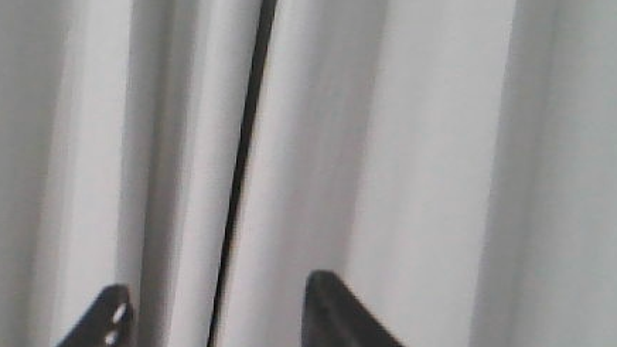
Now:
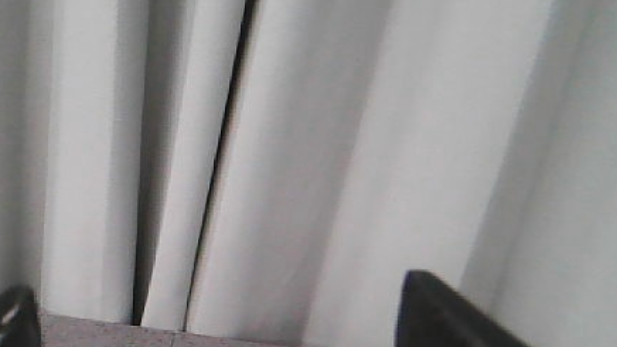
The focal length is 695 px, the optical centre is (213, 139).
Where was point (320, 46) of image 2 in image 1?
[296, 235]
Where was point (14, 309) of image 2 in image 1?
on the gripper
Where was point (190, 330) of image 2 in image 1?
out of view
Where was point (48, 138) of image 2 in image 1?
[52, 329]
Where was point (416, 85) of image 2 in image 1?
[385, 268]
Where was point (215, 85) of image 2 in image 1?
[205, 273]
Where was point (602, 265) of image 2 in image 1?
out of view
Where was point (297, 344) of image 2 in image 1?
out of view
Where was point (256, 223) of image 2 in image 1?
out of view
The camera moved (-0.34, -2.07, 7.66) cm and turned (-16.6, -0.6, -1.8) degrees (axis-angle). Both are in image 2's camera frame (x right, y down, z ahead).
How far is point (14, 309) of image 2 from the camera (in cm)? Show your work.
Match in image 1: it moves with the camera, so can't triangulate
Estimated depth ~ 10.1 cm
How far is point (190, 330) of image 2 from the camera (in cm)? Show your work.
Match in image 1: out of view, so can't triangulate
Estimated depth ~ 67.0 cm
